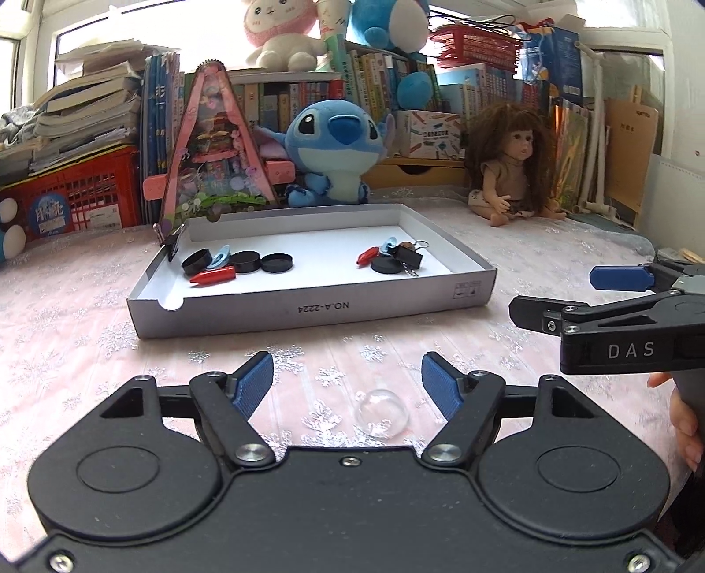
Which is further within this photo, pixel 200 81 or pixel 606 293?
pixel 200 81

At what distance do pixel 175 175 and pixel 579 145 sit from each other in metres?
0.895

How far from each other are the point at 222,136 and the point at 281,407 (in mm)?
374

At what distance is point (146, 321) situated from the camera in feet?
0.688

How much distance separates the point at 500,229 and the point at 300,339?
1.328 ft

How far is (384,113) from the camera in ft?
1.996

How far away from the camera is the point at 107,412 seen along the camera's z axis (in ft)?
0.216

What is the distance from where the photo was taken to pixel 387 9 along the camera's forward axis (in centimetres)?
48.7

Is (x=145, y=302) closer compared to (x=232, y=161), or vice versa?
(x=145, y=302)

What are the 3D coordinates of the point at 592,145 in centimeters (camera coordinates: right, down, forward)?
(64.5, -35.2, 64.6)

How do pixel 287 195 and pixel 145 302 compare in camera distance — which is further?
pixel 287 195

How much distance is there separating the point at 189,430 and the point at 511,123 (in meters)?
0.627

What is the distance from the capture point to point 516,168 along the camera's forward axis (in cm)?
54.9

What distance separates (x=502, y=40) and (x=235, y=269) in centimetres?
78.3

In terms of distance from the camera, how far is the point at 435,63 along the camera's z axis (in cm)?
67.5

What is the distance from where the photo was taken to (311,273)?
0.328m

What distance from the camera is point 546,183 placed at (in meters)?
0.555

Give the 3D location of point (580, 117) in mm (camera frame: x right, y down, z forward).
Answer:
(593, -415, 617)

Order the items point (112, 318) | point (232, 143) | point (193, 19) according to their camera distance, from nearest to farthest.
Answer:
point (112, 318)
point (232, 143)
point (193, 19)

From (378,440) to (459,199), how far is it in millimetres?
559

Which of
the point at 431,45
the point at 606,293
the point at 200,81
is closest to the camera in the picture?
the point at 606,293

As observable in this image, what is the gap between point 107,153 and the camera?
1.260ft

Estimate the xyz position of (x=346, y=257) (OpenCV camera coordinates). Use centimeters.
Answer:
(-0.4, -2.3, 36.8)
